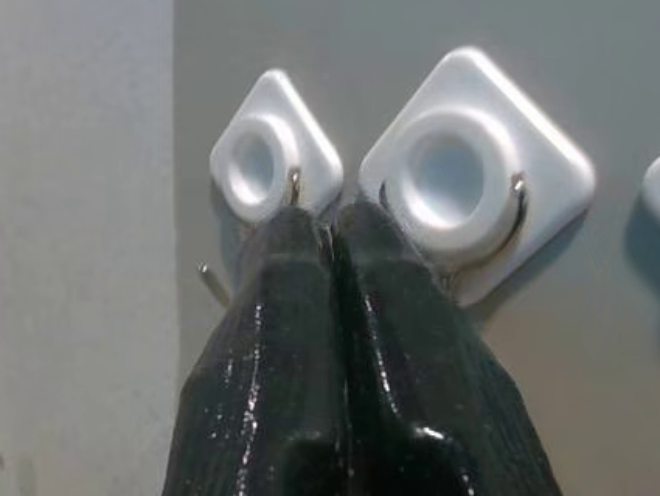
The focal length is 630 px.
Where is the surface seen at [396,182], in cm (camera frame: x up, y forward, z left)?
(1.5, 14.0, -1.4)

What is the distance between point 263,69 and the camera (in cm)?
18.4

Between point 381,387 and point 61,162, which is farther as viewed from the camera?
point 61,162

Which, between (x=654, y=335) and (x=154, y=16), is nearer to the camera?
(x=654, y=335)

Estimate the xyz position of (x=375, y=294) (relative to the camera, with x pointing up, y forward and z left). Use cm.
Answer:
(-0.5, 7.1, -0.5)

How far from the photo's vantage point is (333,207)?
0.552ft

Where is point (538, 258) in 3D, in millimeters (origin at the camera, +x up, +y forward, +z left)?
(-2, 136, -43)

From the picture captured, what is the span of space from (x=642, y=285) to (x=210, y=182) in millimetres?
133

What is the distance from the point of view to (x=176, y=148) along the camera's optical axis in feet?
0.72

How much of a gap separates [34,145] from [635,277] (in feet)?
0.92

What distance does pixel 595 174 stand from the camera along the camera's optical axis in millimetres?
123

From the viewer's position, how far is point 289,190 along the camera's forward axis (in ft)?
0.54

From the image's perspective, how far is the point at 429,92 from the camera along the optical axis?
0.454 ft

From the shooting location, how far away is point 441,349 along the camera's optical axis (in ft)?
0.22

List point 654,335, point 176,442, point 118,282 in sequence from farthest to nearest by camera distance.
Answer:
point 118,282, point 654,335, point 176,442

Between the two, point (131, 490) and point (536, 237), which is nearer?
point (536, 237)

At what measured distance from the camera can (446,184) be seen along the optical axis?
0.440 feet

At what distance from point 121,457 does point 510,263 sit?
21.0cm

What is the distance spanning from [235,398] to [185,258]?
16.7 cm

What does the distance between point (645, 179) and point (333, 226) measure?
5.7 cm

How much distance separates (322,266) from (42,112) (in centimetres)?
26.7

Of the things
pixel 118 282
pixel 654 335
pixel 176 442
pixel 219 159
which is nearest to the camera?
pixel 176 442

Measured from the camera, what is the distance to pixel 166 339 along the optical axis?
0.785 feet
